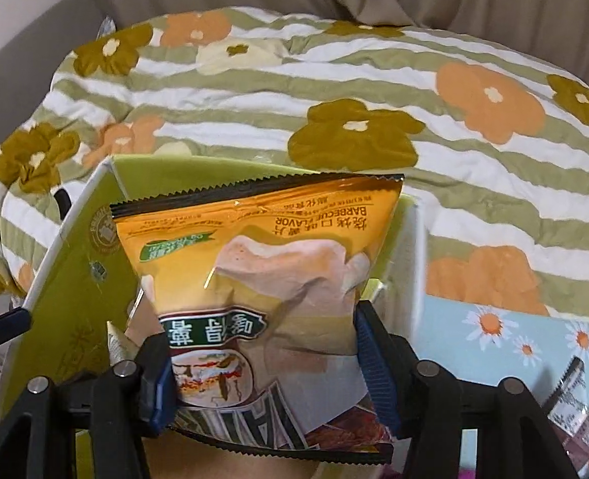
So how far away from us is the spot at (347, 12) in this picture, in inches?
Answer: approximately 35.9 in
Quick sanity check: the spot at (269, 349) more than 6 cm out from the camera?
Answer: yes
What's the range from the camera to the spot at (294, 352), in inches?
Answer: approximately 3.5 in
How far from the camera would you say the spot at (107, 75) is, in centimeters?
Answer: approximately 76.8 cm
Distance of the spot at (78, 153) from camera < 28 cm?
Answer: no
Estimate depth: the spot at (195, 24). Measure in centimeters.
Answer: approximately 84.9 cm
